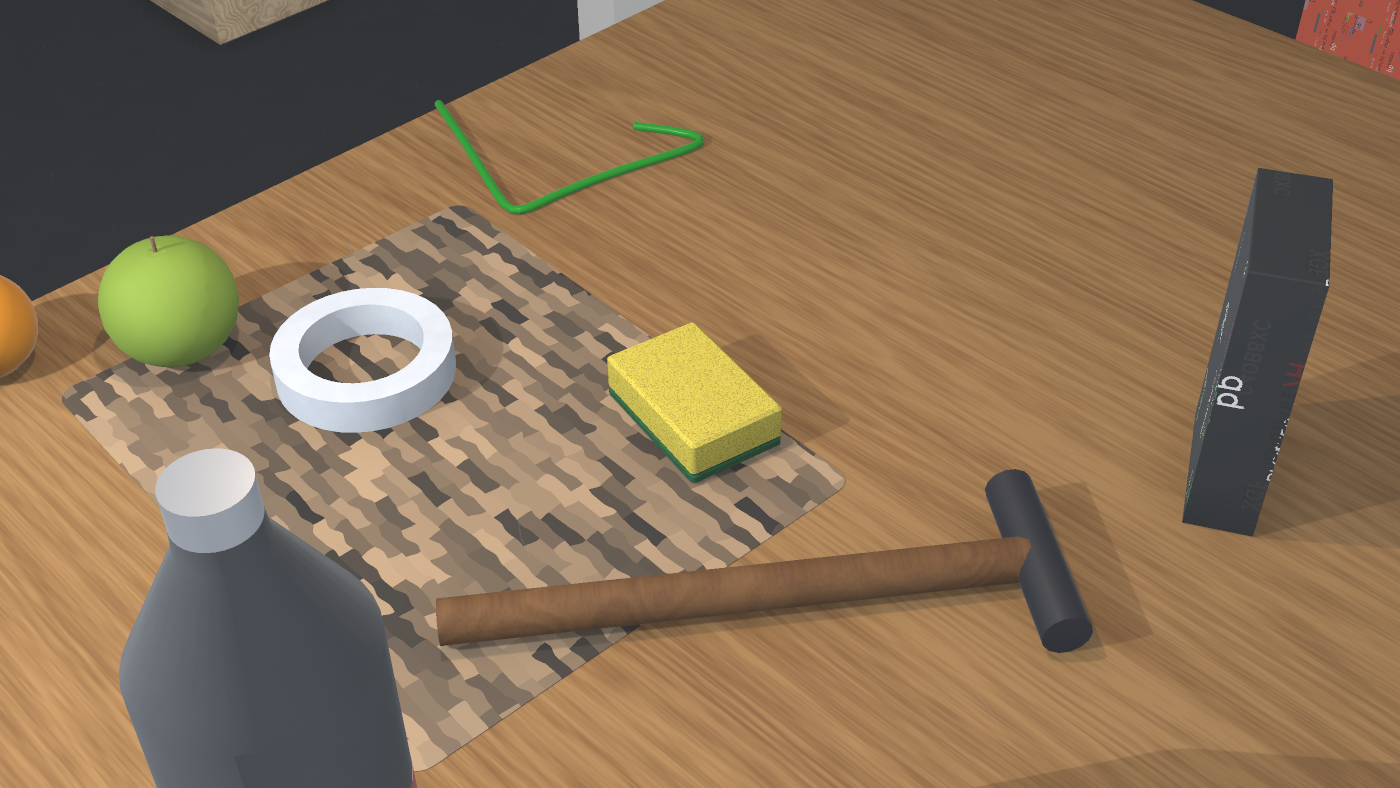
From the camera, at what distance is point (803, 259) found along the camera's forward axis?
3.639 feet

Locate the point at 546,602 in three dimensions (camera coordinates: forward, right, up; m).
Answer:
(0.846, -0.079, -0.107)

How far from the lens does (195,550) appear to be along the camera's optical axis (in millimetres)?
504

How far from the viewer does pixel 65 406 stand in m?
1.002

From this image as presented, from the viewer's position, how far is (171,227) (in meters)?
2.293

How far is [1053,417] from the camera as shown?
38.88 inches

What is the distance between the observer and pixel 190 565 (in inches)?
20.02

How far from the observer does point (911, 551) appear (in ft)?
2.855

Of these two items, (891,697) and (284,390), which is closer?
(891,697)

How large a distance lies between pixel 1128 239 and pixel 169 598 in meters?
0.779

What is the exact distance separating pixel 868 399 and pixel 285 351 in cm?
35.6

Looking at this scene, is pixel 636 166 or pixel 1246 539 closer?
pixel 1246 539

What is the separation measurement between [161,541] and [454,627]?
0.635ft

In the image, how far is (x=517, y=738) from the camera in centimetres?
81.3

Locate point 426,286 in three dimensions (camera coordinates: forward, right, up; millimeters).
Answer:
(1089, -181, 71)

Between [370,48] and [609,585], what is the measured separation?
1988mm

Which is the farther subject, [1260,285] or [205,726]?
[1260,285]
